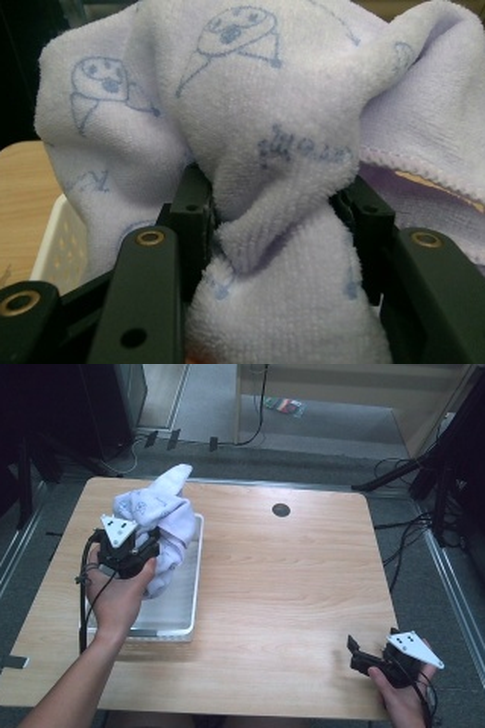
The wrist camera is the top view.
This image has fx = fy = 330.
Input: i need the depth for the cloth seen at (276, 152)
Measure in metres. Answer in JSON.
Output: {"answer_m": 0.077}
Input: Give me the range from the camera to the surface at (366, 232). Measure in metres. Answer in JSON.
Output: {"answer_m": 0.078}
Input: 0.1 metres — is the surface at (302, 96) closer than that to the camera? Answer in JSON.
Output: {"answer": true}
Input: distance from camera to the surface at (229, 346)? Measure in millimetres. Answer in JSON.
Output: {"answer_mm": 70}
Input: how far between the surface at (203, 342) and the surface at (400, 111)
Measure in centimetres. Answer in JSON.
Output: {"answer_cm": 7.9}
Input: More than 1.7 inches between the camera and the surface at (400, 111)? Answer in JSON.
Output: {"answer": true}
